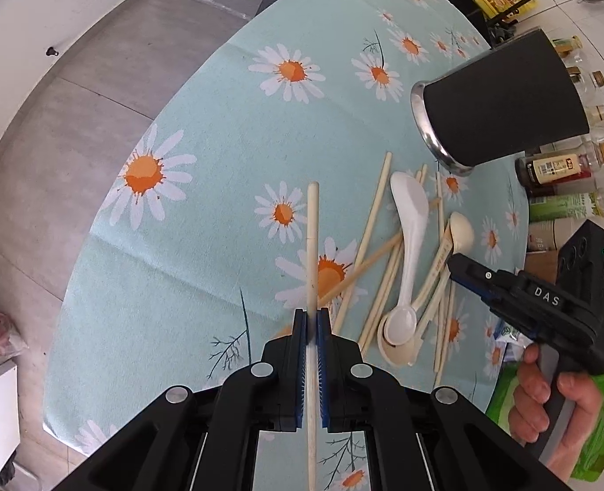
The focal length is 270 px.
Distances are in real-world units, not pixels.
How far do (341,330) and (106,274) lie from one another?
6.09 inches

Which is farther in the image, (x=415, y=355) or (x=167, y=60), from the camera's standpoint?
(x=167, y=60)

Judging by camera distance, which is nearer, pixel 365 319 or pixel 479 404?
pixel 365 319

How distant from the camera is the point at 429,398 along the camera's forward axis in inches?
2.55

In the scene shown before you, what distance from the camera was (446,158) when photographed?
0.241 meters

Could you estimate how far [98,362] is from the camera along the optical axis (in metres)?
0.115

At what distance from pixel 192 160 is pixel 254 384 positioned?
0.130m

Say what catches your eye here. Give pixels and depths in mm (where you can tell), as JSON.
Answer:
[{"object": "black utensil holder", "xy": [503, 99], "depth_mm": 155}, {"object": "white spoon", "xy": [412, 236], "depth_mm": 189}, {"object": "green bag", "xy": [600, 440]}, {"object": "daisy tablecloth", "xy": [224, 139], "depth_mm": 158}, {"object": "pale chopstick", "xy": [312, 241]}]

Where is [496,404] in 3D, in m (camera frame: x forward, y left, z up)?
(0.263, -0.270, -0.224)

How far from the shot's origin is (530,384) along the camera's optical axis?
14.2cm

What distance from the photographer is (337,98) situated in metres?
0.197

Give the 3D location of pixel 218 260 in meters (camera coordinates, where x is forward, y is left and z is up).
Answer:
(0.152, 0.048, -0.008)

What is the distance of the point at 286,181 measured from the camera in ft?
0.570

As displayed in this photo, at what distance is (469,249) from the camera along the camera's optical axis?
234 mm

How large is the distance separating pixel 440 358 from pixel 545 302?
12.4 cm

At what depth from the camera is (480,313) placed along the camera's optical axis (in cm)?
25.9

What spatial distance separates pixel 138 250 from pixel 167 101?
1.121 metres

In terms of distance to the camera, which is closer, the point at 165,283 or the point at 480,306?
the point at 165,283
